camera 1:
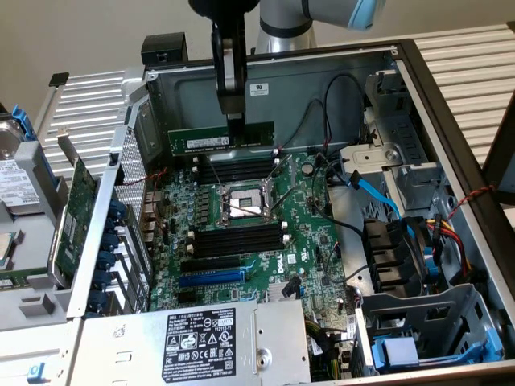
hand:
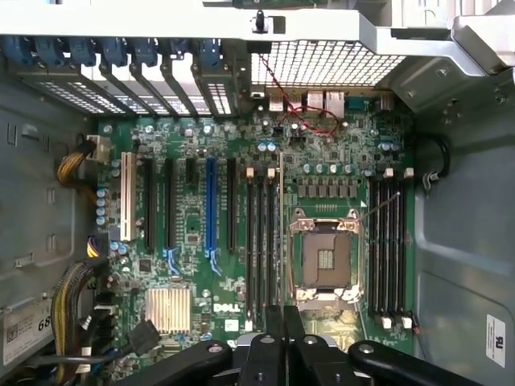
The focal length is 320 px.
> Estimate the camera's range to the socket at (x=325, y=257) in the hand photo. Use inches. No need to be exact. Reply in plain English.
The depth is 13 inches.
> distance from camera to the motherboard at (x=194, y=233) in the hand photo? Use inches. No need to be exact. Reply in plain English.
About 13 inches.
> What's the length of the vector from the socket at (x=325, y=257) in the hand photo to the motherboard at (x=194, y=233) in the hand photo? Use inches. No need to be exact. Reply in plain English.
About 5 inches apart.
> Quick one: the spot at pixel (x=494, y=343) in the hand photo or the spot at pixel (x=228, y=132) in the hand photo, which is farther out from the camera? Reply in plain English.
That would be the spot at pixel (x=228, y=132) in the hand photo.
